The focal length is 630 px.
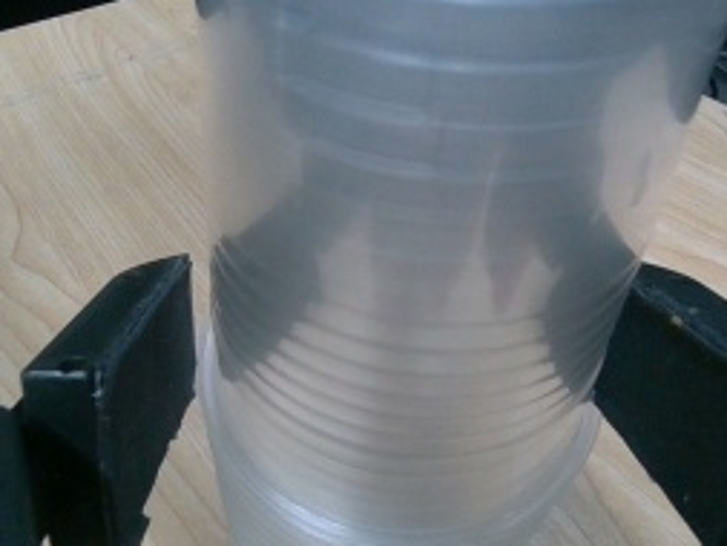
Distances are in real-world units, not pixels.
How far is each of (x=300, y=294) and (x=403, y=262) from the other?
12 mm

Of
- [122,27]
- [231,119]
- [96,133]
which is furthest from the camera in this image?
[122,27]

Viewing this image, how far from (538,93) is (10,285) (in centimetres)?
23.7

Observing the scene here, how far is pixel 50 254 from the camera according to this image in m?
0.245

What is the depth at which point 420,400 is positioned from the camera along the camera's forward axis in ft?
0.222

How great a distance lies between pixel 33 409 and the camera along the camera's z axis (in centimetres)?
6.4

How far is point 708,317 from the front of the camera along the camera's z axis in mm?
82

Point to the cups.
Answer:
(415, 251)

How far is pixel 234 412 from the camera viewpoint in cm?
8.3

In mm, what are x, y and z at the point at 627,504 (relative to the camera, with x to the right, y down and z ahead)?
(80, 70, 193)

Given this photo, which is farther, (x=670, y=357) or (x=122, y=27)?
(x=122, y=27)

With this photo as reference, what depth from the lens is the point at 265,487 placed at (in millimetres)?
84

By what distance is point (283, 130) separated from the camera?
0.178 feet

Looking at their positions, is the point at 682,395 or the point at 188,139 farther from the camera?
the point at 188,139

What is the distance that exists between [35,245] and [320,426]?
0.721ft

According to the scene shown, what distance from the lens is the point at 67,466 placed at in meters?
0.066

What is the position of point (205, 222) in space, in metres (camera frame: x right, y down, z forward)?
(-0.068, -0.022, 0.265)

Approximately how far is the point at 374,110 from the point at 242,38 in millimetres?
14
